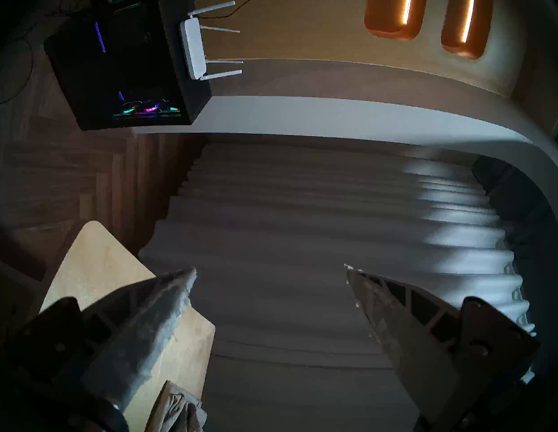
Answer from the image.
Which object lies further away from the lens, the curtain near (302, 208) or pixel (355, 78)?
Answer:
The curtain near (302, 208)
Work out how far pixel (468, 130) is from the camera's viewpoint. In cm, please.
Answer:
95.5 centimetres
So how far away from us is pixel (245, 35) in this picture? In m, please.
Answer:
1.240 metres
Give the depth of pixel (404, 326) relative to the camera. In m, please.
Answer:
0.068 metres
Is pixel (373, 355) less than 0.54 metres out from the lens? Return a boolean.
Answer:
False
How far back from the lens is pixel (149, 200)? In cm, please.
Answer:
141.0 centimetres
